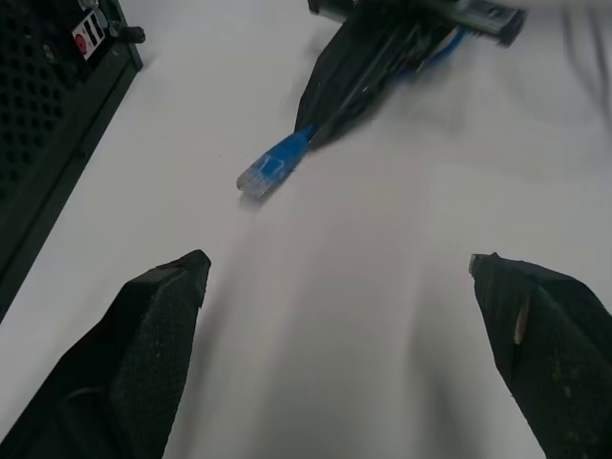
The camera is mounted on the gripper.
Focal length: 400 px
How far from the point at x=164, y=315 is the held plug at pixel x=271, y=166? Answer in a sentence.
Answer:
Measured in 3D, the distance from the held plug at pixel x=271, y=166 to the point at x=164, y=315 is 11.0 centimetres.
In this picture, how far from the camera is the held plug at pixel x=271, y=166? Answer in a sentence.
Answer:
The held plug at pixel x=271, y=166 appears at a camera distance of 17.6 centimetres.
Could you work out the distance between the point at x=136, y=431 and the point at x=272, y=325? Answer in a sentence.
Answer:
A straight line from the point at x=136, y=431 to the point at x=272, y=325 would be 8.2 centimetres long.
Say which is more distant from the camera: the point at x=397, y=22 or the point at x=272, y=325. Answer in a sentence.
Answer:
Out of the point at x=397, y=22 and the point at x=272, y=325, the one further from the camera is the point at x=397, y=22.
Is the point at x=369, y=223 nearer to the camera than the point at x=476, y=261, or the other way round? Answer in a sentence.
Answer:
Comparing the point at x=476, y=261 with the point at x=369, y=223, the nearer to the camera is the point at x=476, y=261.
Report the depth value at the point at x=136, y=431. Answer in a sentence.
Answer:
As far as I can tell, the point at x=136, y=431 is 6.3 centimetres from the camera.
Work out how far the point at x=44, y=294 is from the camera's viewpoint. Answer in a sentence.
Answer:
Along the camera's viewing axis, the point at x=44, y=294 is 16.0 centimetres out.
